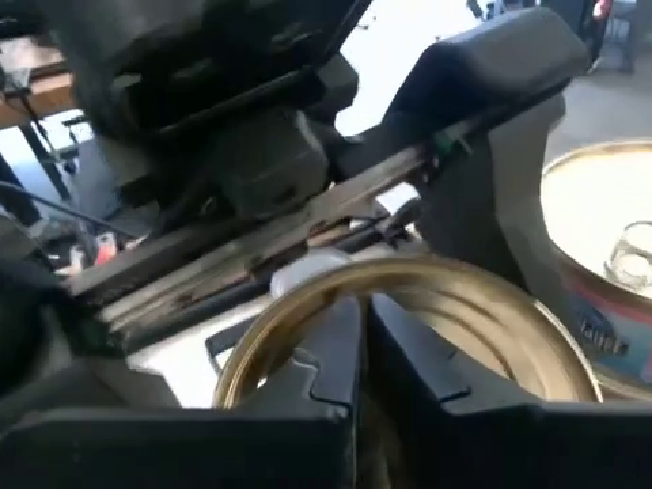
<question>Q: distance between the surface at (121, 156) and the surface at (592, 193) (centimetres)?</question>
<answer>Approximately 14.0 cm.</answer>
<question>Of the two, the surface at (393, 298) and the surface at (592, 193), which one is farther back?</question>
<answer>The surface at (592, 193).</answer>
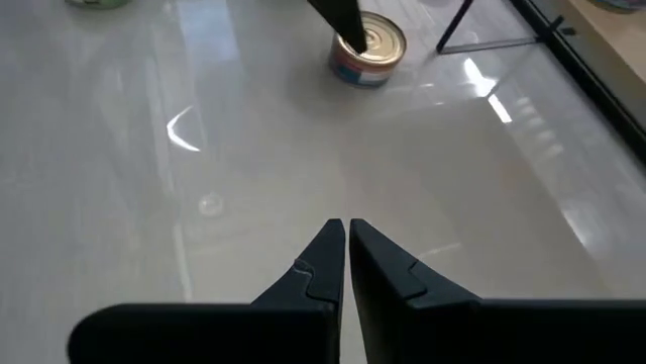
<question>Q: distance between the surface at (474, 145) and the surface at (257, 190) (centimetres)?</question>
<answer>Approximately 26.1 cm.</answer>
<question>Of the two, the surface at (413, 48) and the surface at (474, 145), which one is farther back?</question>
<answer>The surface at (413, 48).</answer>
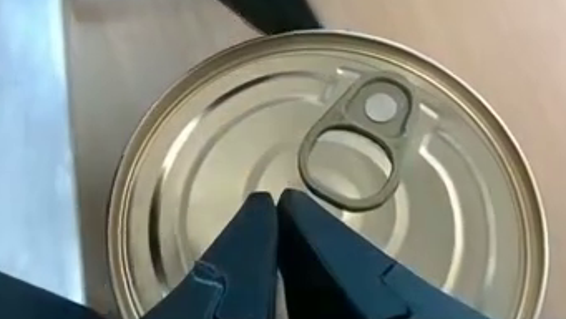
<question>Q: distance between the surface at (483, 221) and the surface at (351, 166) (centimetres)?</question>
<answer>Approximately 3.2 cm.</answer>
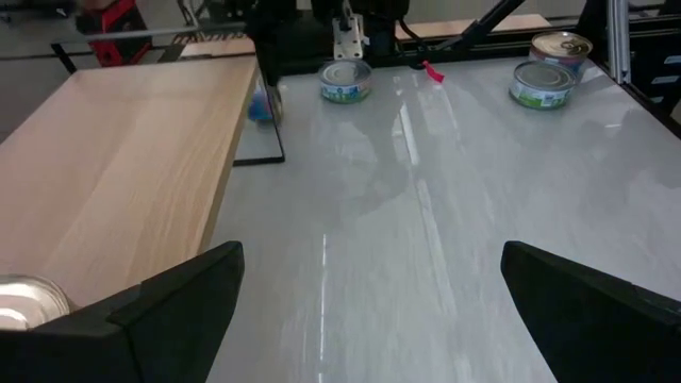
<question>Q: distance between the surface at (128, 181) and the surface at (353, 335) (centimetres)?</question>
<answer>Approximately 22.3 cm.</answer>
